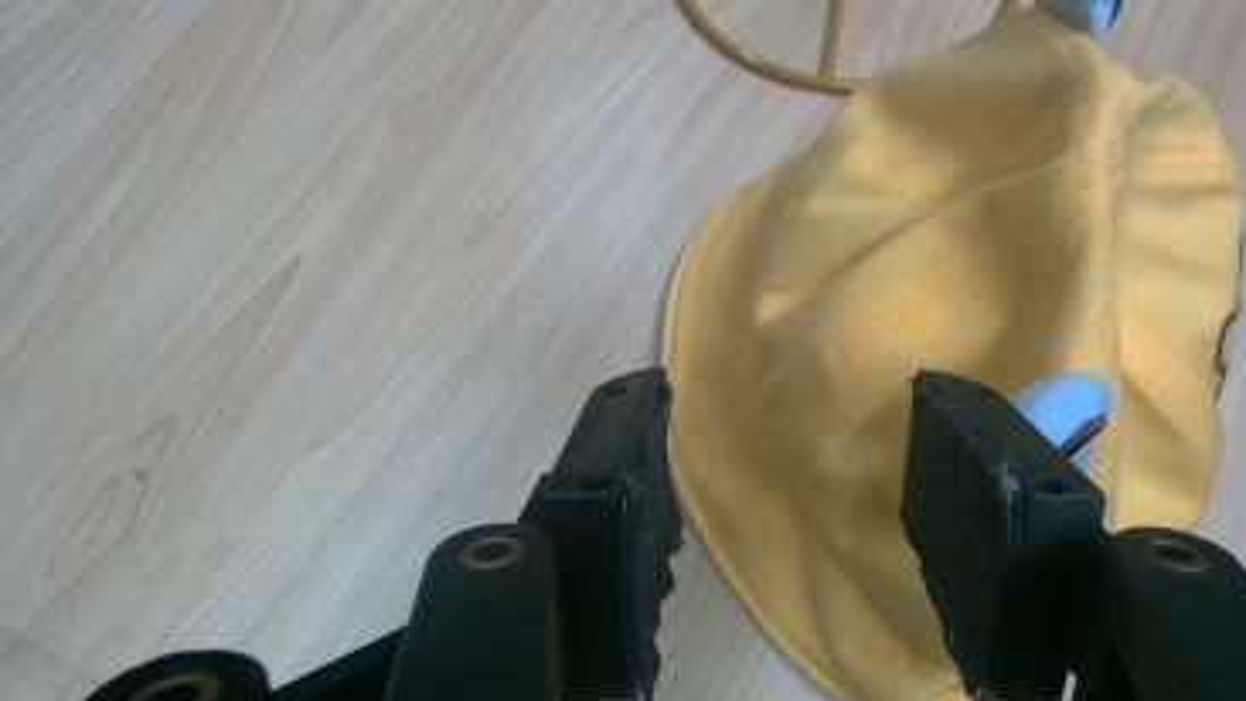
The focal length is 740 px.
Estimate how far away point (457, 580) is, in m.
0.068
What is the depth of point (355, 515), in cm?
25.0
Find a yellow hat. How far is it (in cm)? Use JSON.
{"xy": [988, 239], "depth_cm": 16.3}
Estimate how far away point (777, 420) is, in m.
0.201
